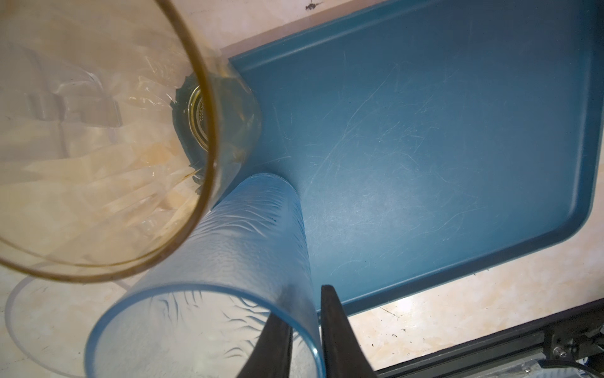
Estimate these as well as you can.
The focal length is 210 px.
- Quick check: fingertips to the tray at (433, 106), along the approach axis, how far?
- 13.5 cm
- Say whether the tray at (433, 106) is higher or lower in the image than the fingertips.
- higher
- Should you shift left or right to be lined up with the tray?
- right
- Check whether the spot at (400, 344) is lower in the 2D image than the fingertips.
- yes
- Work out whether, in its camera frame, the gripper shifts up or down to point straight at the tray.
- up
